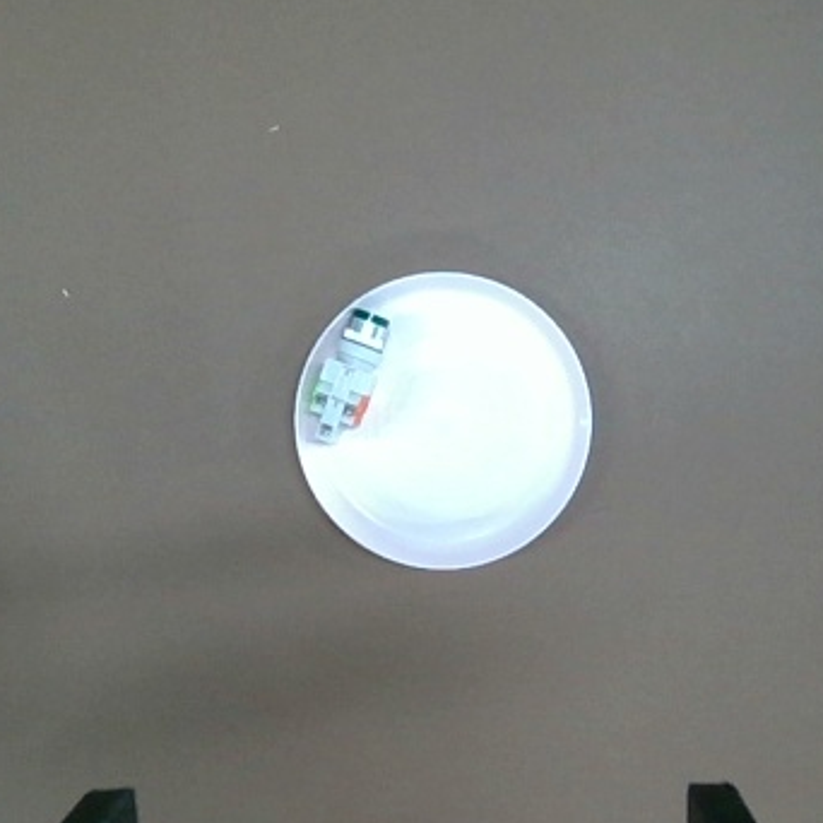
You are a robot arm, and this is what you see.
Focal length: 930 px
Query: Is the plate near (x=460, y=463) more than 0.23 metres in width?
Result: no
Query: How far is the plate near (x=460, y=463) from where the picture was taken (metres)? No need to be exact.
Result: 0.60
